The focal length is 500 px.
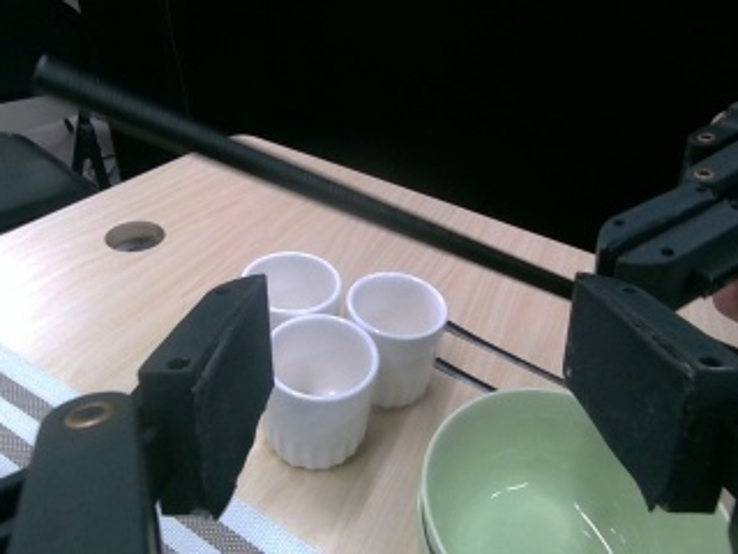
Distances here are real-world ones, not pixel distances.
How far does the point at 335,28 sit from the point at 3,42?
25.24 inches

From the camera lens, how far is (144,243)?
442 millimetres

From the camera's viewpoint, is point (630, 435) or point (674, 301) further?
point (674, 301)

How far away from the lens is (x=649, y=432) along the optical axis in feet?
0.248

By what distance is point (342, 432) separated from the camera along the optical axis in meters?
0.269

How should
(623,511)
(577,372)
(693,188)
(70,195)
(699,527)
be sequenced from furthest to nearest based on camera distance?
(70,195)
(623,511)
(699,527)
(693,188)
(577,372)

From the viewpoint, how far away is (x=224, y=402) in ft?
0.237

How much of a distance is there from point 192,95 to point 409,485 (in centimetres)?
144.8

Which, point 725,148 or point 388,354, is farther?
point 388,354

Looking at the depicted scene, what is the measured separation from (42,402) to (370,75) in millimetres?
1010

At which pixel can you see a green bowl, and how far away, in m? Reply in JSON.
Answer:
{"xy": [552, 474], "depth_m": 0.260}

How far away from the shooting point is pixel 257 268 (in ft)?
1.071

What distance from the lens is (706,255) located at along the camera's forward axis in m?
0.126

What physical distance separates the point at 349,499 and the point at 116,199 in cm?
37.8

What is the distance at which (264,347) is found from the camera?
9.1cm

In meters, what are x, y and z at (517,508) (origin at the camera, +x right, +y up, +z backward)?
(0.077, -0.119, -0.256)

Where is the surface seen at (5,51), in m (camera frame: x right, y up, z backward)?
(-0.544, 0.337, -0.746)

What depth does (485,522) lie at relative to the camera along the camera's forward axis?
9.84 inches
